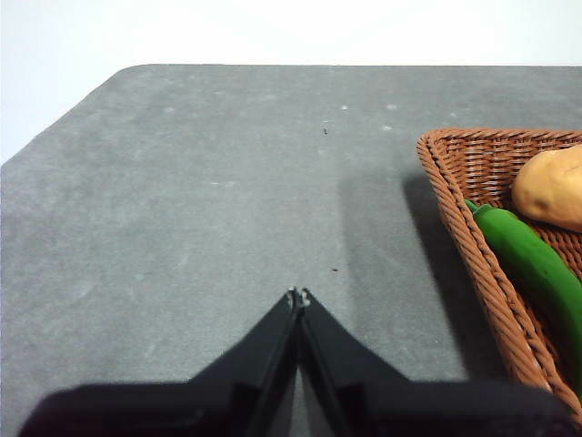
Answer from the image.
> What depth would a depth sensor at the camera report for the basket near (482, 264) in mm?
219
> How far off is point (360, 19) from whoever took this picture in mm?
682
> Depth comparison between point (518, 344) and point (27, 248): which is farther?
point (27, 248)
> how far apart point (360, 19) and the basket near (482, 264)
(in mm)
582
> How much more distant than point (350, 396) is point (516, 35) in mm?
629
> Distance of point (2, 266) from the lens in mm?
307
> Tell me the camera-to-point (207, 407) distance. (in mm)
53
